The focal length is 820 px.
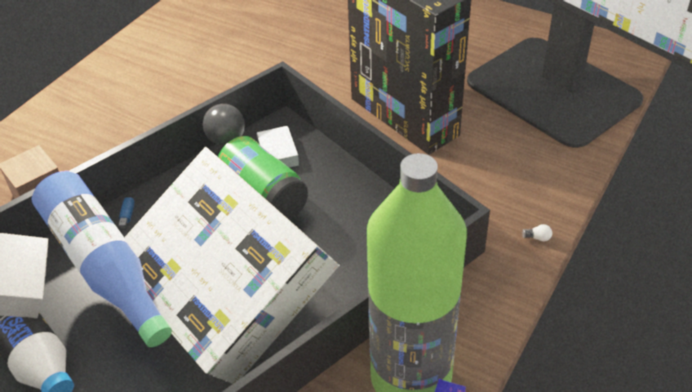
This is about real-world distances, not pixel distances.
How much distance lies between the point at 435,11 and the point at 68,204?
480 mm

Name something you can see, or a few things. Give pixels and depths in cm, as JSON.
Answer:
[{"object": "bulb", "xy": [538, 233], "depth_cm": 101.0}, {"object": "box", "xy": [279, 145], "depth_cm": 112.9}, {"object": "bottle", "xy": [99, 251], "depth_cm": 88.1}]

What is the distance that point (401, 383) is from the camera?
0.830 m

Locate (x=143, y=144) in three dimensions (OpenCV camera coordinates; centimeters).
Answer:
(-26.6, -6.7, 107.9)

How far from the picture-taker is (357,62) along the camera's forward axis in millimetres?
1168

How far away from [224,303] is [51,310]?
245 mm

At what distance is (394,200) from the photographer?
69.5 cm

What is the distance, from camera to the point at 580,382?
1622 millimetres

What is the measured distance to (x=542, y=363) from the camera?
165.6 cm

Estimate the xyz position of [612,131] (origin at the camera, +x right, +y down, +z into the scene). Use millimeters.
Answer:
(377, -92, 1161)

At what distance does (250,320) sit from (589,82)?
0.666m

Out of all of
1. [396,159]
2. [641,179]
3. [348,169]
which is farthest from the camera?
[641,179]

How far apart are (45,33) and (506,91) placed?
5.956 feet

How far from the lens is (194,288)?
0.888m

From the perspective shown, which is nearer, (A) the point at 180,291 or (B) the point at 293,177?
(A) the point at 180,291

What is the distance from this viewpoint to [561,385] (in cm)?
161.9

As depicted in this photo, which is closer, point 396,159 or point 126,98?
point 396,159

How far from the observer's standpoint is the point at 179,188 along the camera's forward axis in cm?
95.4
